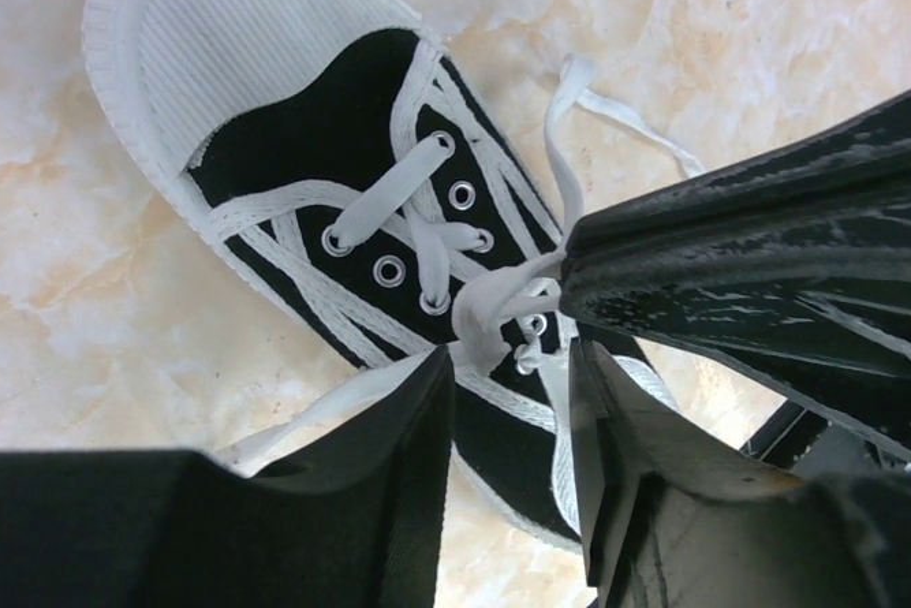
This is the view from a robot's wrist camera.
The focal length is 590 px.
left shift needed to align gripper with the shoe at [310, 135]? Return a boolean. True
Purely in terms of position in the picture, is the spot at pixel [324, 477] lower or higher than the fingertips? Lower
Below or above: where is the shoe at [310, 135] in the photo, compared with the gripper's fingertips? Above
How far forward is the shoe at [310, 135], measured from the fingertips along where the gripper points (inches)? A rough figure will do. 2
